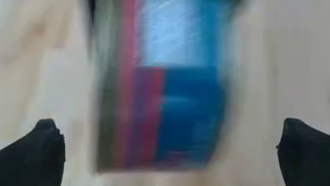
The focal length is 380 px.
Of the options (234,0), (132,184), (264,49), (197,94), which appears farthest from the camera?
(264,49)

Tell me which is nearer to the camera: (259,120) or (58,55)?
(259,120)

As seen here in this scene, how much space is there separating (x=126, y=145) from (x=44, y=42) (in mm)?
294

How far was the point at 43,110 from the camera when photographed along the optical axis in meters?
0.35

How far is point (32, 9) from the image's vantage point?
1.358 ft

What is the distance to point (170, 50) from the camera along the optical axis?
0.400 ft

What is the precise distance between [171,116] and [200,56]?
0.02 m

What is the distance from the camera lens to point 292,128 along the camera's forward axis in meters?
0.10

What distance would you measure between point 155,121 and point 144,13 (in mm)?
36

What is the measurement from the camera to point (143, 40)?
121mm

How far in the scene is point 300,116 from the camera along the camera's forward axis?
0.999ft

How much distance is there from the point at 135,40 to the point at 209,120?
3.6 centimetres

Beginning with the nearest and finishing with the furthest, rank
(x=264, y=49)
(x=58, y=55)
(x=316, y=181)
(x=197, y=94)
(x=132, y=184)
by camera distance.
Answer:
(x=316, y=181) → (x=197, y=94) → (x=132, y=184) → (x=264, y=49) → (x=58, y=55)

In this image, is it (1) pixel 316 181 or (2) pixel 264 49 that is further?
(2) pixel 264 49

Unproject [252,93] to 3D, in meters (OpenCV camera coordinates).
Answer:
(0.072, 0.000, 0.321)

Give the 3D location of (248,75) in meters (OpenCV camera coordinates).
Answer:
(0.070, -0.016, 0.329)

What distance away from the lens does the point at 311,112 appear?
305 millimetres

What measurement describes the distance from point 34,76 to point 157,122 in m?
0.28

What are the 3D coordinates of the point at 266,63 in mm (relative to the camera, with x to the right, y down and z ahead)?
(87, -26, 332)

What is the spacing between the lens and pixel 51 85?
360mm

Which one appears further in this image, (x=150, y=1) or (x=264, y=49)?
(x=264, y=49)

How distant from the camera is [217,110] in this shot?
12.7 cm

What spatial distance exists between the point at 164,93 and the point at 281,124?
0.20m
